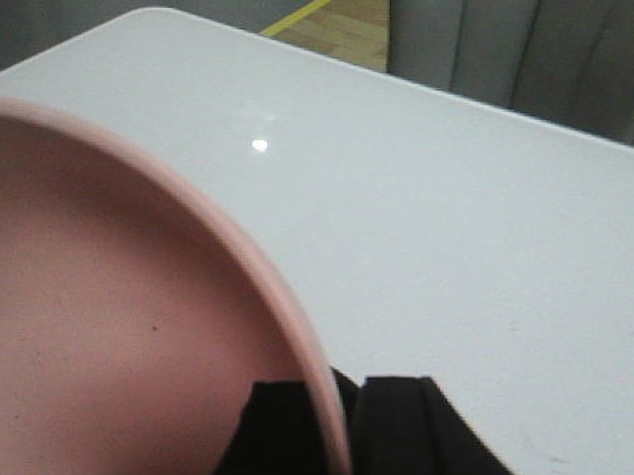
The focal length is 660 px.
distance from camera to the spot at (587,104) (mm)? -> approximately 1073 mm
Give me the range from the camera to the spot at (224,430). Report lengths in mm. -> approximately 146 mm
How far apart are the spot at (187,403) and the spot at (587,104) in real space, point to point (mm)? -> approximately 1068 mm
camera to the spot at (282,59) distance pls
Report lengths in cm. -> approximately 80.9 cm
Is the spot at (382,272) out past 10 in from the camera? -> yes
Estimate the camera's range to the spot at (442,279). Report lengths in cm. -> approximately 52.0 cm
